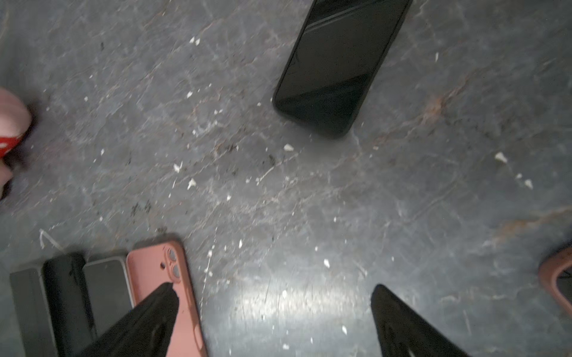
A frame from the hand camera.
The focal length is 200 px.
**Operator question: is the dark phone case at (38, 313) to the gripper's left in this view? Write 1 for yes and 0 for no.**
1

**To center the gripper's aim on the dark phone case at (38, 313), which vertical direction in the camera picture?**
Down

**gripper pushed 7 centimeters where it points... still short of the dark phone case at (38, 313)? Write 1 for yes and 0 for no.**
1

